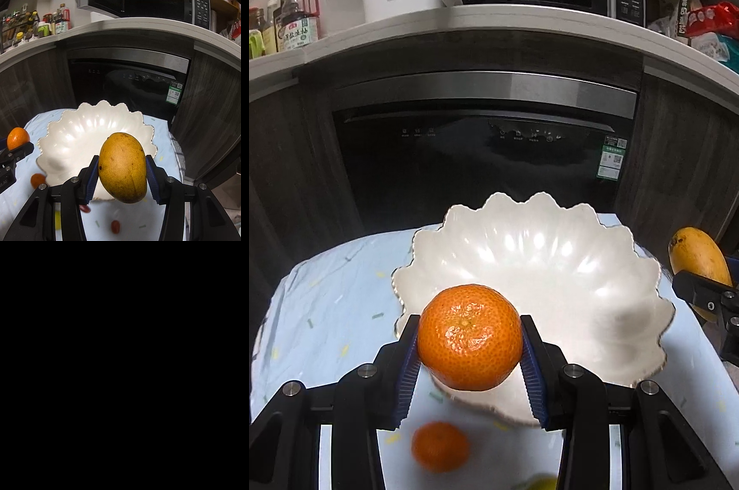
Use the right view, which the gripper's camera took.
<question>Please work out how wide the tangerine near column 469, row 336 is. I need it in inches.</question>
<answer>1.5in.</answer>
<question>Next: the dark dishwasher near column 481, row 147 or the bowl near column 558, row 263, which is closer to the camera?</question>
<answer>The bowl.</answer>
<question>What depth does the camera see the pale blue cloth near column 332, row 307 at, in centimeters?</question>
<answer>29.4cm.</answer>
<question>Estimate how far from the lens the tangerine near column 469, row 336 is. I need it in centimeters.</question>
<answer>8.8cm.</answer>
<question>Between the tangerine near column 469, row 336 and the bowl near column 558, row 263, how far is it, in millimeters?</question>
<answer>268mm.</answer>
